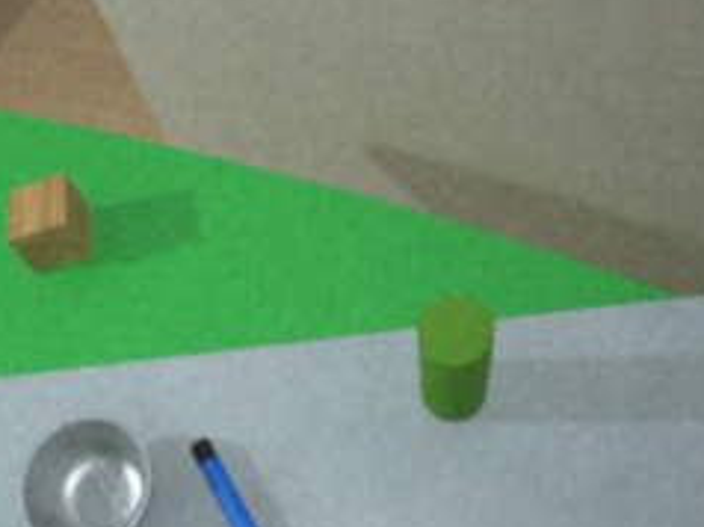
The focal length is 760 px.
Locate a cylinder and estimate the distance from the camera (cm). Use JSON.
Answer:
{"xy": [454, 356], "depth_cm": 35.5}

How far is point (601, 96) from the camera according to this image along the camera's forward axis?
702 millimetres

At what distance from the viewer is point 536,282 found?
1.509 ft

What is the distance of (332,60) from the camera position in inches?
32.46

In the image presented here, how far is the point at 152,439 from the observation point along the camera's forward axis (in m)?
0.433

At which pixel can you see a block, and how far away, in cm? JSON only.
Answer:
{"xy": [48, 223], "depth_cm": 47.3}

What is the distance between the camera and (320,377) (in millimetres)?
443

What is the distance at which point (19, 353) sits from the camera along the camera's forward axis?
0.477 metres

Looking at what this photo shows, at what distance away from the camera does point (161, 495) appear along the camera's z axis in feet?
1.359

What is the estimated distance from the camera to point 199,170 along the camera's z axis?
53.8 centimetres
